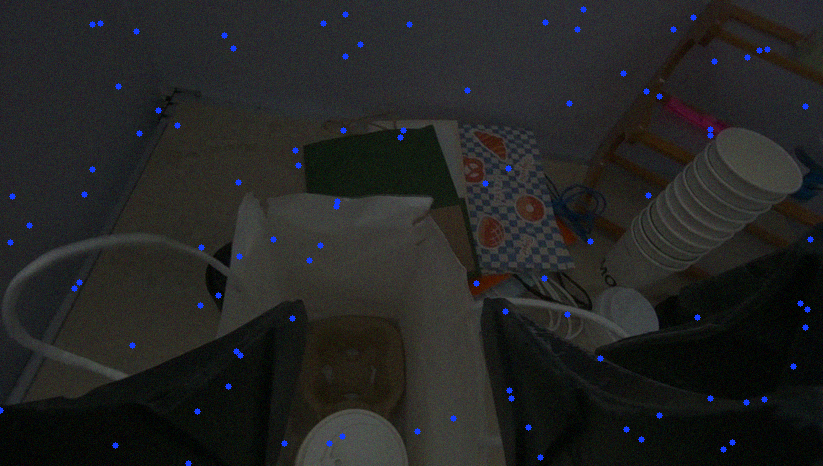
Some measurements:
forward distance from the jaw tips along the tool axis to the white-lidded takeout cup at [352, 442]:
1.9 centimetres
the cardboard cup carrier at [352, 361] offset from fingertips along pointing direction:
12.4 centimetres
